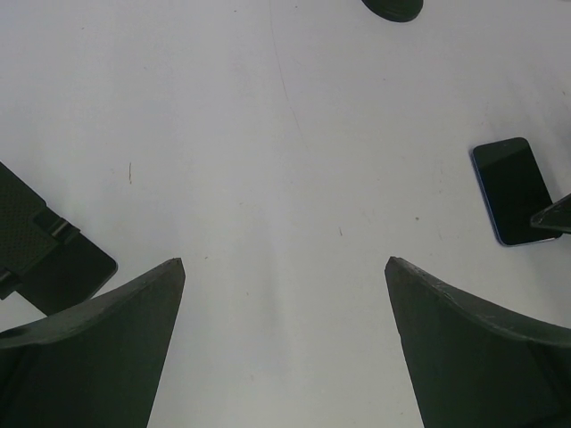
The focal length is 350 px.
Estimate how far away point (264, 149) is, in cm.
41.8
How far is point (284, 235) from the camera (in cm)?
38.4
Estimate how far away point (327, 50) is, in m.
0.499
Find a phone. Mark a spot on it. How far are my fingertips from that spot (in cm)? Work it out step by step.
Where the fingertips would meet: at (284, 258), depth ≈ 14.9 cm
Phone: at (514, 189), depth ≈ 46.9 cm
Ahead = object depth - fingertip depth = 46.9 - 14.9 = 32.0 cm
Right of the fingertips ≈ 30.9 cm
Down from the fingertips ≈ -5.5 cm
Straight-line distance = √(ahead² + right² + down²) = √(32.0² + 30.9² + (-5.5)²) = 44.8 cm
